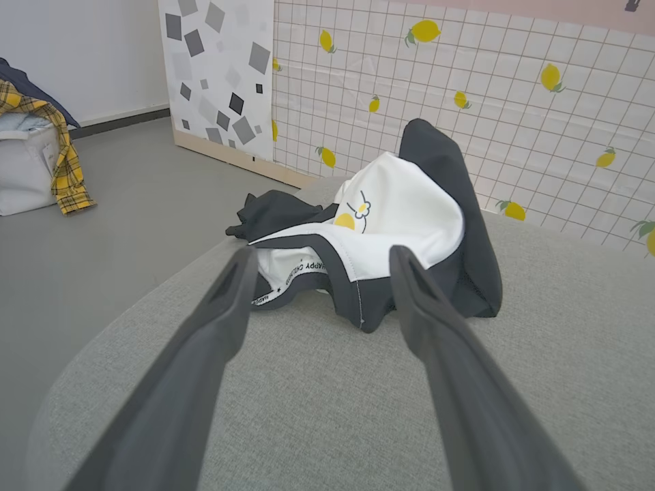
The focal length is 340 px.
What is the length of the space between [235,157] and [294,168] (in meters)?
0.26

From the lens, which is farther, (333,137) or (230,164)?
(230,164)

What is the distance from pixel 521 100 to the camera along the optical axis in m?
0.79

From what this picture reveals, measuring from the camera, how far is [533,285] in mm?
346

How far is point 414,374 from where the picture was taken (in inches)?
10.02

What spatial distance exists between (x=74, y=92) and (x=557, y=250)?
5.663ft

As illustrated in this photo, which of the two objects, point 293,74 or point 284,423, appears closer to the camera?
point 284,423

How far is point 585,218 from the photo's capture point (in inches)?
32.94

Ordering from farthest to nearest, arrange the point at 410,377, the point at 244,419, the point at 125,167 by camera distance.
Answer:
1. the point at 125,167
2. the point at 410,377
3. the point at 244,419

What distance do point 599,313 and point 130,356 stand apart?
401 millimetres

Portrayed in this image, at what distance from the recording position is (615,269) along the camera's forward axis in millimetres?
384

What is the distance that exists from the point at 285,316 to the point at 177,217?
0.86 metres

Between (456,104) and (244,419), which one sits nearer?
(244,419)

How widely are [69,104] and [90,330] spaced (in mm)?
1155

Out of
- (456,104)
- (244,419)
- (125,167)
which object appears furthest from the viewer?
(125,167)

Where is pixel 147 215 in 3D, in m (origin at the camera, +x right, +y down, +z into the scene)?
(-0.555, -0.093, 1.007)

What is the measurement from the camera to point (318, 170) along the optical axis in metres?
1.13

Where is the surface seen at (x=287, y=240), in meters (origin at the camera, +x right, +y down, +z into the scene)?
(-0.032, -0.005, 0.270)

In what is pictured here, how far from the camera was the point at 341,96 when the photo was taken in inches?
38.45

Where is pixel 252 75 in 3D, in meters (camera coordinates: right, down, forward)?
(-0.247, -0.559, 1.069)

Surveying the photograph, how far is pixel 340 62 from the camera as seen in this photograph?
0.93m

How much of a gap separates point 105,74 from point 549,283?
175.4 cm

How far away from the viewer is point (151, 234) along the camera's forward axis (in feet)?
3.08
